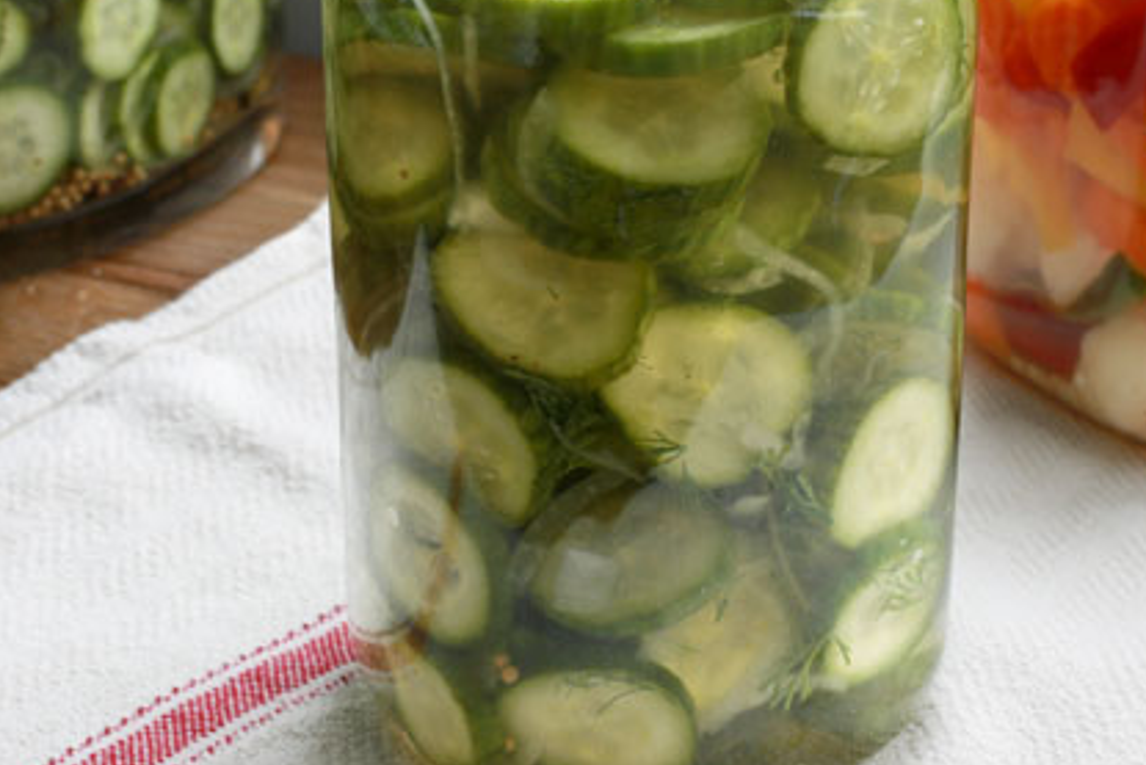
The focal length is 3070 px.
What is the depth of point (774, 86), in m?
0.452
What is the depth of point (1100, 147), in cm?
58.8
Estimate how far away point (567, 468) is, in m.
0.469
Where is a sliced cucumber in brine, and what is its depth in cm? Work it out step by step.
Location: (542, 305)
Endpoints: (432, 266), (639, 335)
Apparent size = √((639 - 432)² + (335 - 266)²) = 218 px
Actual size ≈ 3.3 cm
Distance from the camera = focal length × actual size / apparent size = 3070 × 3.3 / 218 = 46.5 cm
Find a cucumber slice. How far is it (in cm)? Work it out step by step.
Location: (642, 156)
Endpoints: (515, 153), (760, 156)
Apparent size = √((760 - 515)² + (156 - 153)²) = 245 px
Actual size ≈ 3.6 cm
Distance from the camera = focal length × actual size / apparent size = 3070 × 3.6 / 245 = 45.1 cm
